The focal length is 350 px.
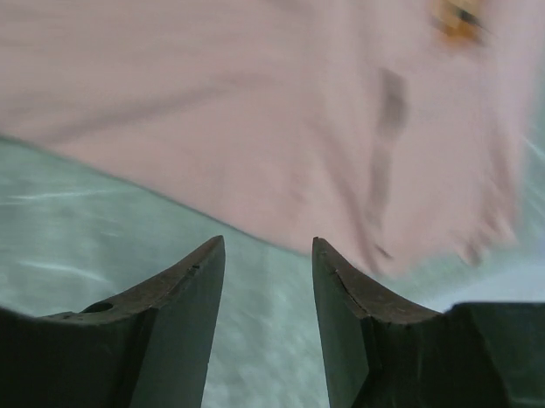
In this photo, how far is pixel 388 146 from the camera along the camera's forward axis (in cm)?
28.4

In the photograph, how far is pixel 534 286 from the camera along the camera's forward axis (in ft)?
1.647

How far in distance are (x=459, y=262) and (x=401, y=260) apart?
11.3cm

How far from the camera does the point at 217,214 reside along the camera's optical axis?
0.224m

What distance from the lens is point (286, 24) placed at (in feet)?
0.681

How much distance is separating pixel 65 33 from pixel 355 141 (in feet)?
0.636

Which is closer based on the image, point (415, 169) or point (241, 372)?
point (241, 372)

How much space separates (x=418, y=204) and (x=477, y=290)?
20.8cm

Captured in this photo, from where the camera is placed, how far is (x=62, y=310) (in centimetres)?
19.4

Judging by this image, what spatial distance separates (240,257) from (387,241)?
0.152 m

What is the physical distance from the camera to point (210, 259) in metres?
0.118

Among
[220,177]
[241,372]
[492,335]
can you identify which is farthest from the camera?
[241,372]

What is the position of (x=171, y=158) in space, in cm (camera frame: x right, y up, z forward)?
(-5.8, 2.6, 19.8)

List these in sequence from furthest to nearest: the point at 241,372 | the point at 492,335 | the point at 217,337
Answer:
1. the point at 241,372
2. the point at 217,337
3. the point at 492,335

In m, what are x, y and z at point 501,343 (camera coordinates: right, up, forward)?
(0.021, -0.013, 0.030)

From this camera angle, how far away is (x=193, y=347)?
0.098m

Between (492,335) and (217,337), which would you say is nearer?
(492,335)

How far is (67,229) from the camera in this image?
183 mm

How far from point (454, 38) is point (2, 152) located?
327mm

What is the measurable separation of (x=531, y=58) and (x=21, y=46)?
0.437m

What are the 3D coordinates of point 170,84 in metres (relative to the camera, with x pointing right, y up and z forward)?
(-0.055, 0.065, 0.185)

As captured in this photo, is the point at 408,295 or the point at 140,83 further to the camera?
the point at 408,295

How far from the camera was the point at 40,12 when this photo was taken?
0.494 feet
